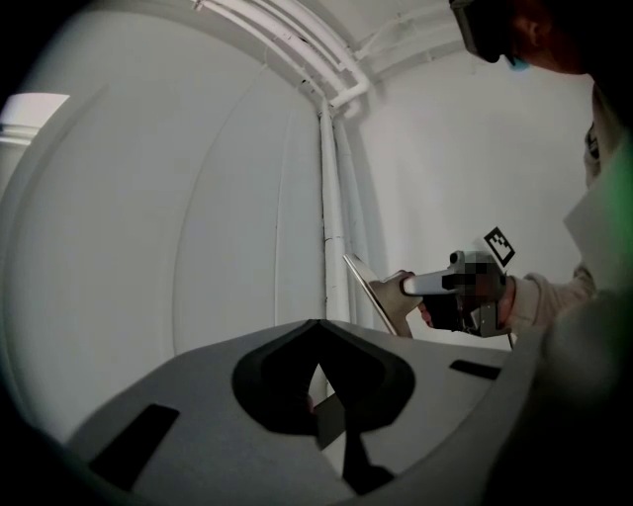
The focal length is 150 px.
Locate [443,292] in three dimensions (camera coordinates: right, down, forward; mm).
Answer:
(160, 51, 152)

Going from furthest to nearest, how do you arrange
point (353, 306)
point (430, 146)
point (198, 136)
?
point (430, 146), point (353, 306), point (198, 136)

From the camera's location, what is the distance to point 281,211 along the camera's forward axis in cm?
51.8

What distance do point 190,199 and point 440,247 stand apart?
3.619 feet

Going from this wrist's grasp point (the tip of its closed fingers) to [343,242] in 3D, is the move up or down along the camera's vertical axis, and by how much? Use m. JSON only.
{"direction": "up", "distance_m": 0.089}

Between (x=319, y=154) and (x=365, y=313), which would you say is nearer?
(x=365, y=313)

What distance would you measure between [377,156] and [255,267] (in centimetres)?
117.1

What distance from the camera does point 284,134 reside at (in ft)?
1.921

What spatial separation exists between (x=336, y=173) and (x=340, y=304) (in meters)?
0.622

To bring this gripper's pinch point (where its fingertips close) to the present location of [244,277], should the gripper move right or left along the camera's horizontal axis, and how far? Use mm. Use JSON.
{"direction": "left", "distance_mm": 206}

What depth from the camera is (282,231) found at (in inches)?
20.01

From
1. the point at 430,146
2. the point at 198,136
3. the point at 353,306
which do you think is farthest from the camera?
the point at 430,146

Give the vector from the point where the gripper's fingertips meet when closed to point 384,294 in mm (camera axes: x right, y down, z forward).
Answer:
(83, 5, 79)

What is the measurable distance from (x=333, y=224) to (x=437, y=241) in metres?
0.633

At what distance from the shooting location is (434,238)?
0.731 m

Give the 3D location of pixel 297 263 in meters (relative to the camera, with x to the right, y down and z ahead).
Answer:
(-0.072, 0.044, 0.536)

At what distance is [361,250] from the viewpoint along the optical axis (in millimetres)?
762

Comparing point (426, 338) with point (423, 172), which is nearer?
point (426, 338)

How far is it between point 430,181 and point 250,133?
102.4cm

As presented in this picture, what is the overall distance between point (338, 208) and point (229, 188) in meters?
0.433

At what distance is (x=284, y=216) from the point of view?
1.722 ft

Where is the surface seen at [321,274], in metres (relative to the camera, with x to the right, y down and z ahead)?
(0.021, 0.097, 0.625)

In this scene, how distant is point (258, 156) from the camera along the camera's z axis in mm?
471

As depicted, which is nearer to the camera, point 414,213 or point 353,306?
point 353,306

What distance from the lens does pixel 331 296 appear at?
0.566 metres

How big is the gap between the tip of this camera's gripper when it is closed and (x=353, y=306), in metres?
0.620

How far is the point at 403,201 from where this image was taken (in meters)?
0.862
